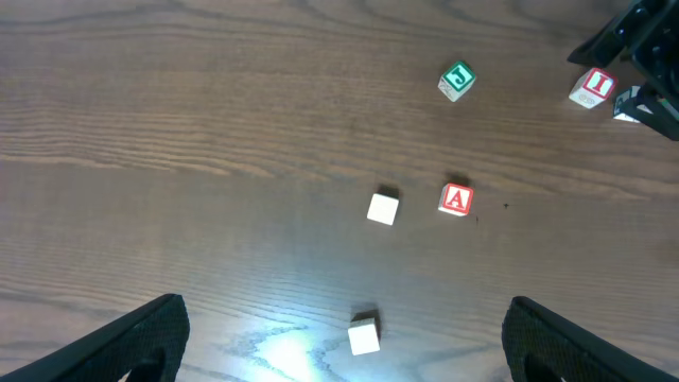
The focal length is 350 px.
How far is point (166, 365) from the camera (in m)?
0.086
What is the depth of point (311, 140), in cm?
45.1
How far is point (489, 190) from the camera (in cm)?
41.8
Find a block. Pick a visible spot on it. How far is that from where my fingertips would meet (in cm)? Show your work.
Where the fingertips would meet: pixel (338, 313), depth ≈ 9.5 cm
Block: pixel (458, 79), depth ≈ 40.9 cm
Ahead = object depth - fingertip depth = 40.9 - 9.5 = 31.4 cm
Right of the fingertips ≈ 14.0 cm
Down from the fingertips ≈ -16.7 cm
Straight-line distance = sqrt(ahead^2 + right^2 + down^2) = sqrt(31.4^2 + 14.0^2 + (-16.7)^2) = 38.2 cm
